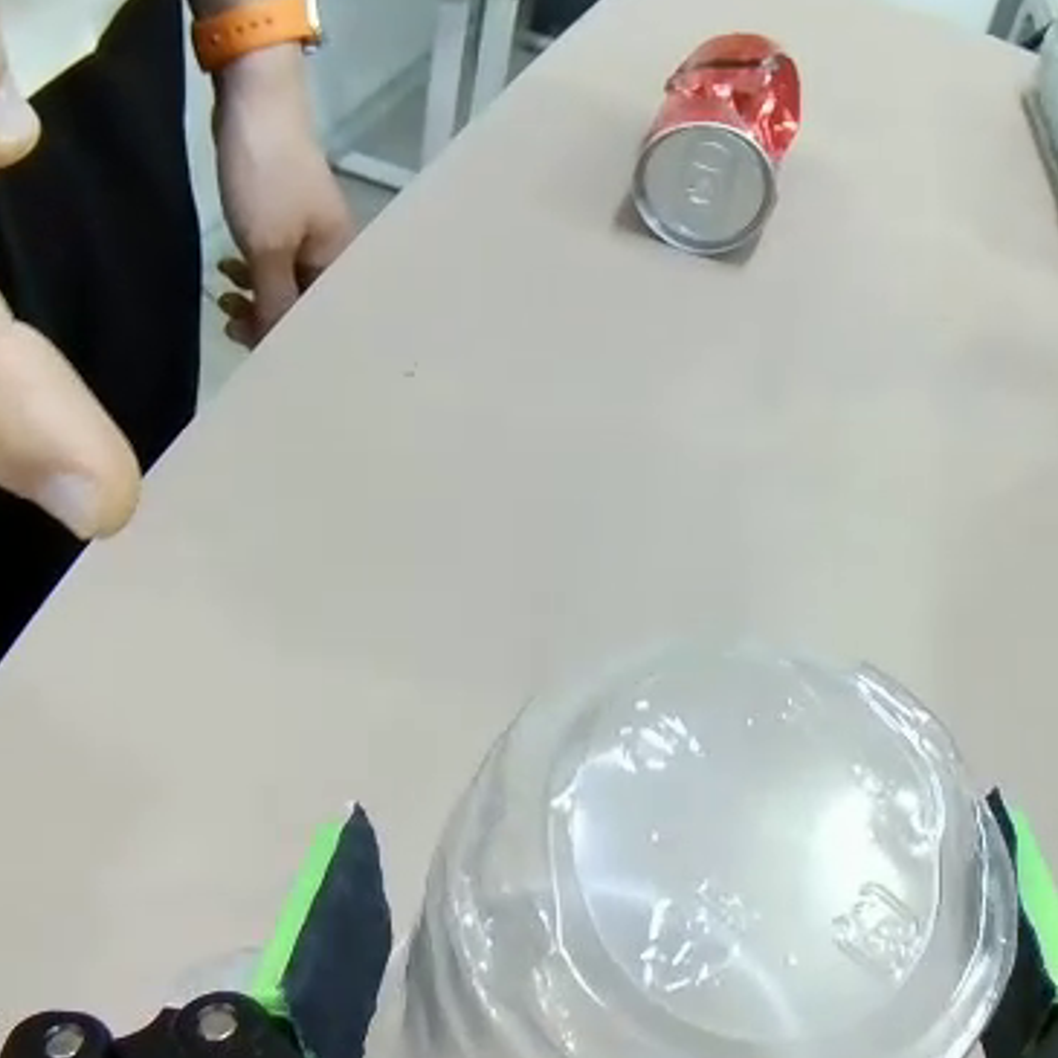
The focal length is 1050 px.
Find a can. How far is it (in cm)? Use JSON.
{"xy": [705, 181], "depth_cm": 35.7}
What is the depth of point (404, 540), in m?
0.26
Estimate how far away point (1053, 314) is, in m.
0.40
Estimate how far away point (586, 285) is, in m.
0.34
